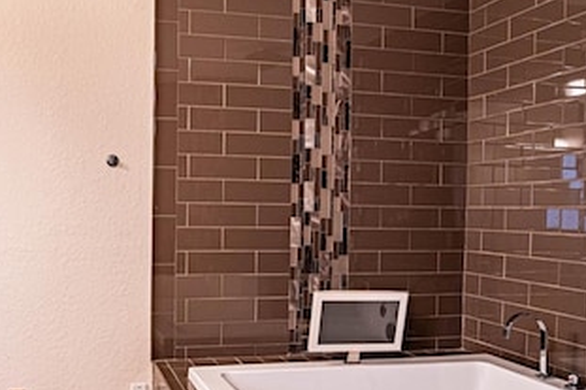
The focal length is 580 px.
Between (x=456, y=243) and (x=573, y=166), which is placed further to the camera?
(x=456, y=243)

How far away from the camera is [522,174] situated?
2.80 m

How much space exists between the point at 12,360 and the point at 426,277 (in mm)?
2033

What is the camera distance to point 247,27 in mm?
2801

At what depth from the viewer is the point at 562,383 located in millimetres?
2436

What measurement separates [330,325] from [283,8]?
1495 mm

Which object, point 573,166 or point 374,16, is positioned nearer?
point 573,166

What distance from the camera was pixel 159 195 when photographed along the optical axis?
2.64 metres

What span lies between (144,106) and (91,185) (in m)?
0.44

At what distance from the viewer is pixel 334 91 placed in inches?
116

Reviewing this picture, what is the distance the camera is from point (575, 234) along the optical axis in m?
2.52

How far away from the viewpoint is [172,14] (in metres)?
2.68

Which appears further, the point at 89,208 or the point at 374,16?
the point at 374,16

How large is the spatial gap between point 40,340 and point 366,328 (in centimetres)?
148

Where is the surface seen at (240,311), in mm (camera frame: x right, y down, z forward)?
(-258, 555, 2742)

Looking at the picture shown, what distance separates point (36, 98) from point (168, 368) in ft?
4.34

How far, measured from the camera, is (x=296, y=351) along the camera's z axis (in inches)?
111

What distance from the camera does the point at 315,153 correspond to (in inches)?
114

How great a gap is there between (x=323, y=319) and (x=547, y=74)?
138cm

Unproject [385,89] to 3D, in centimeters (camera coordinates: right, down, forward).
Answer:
(43, -51, 303)

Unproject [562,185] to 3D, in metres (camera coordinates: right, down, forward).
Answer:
(1.05, -0.03, 2.58)
